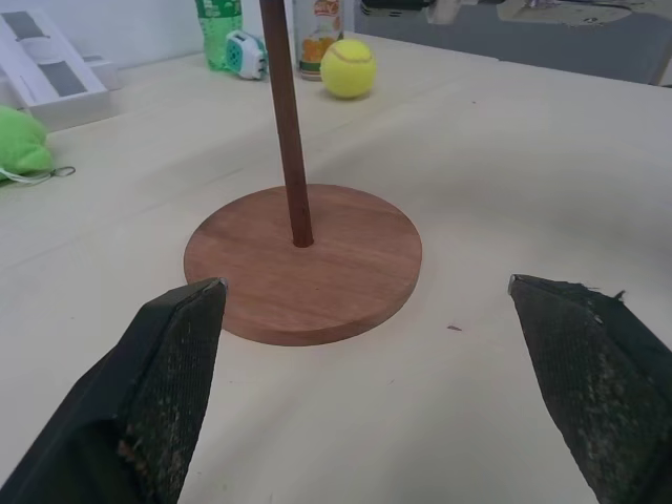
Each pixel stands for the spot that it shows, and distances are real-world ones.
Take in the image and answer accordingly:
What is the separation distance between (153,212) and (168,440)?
26.4 centimetres

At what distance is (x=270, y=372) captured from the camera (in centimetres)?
19.0

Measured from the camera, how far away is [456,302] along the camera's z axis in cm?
22.1

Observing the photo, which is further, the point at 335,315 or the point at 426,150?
the point at 426,150

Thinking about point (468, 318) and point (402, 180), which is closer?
point (468, 318)

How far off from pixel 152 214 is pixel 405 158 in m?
0.210

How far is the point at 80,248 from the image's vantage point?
10.64 inches

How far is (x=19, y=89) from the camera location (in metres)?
0.416

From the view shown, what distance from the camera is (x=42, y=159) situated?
33.8 cm

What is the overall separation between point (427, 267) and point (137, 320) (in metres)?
0.194

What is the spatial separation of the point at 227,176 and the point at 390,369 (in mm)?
225

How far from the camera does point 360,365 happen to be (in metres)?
0.191

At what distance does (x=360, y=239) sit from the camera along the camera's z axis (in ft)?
0.812

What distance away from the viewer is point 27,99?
0.409 metres

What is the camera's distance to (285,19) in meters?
0.169

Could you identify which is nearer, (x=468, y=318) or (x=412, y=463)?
(x=412, y=463)

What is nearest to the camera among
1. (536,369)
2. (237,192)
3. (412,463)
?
(536,369)

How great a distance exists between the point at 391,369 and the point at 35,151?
0.335m

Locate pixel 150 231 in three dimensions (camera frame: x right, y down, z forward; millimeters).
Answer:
(-127, -16, 284)

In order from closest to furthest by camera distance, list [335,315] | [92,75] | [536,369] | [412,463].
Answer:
[536,369] → [412,463] → [335,315] → [92,75]

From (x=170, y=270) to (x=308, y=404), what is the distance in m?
0.127

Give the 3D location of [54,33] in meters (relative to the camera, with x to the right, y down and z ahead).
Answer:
(-0.335, -0.265, 0.489)

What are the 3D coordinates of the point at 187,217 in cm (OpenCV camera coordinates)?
(-10.6, -2.7, 29.6)
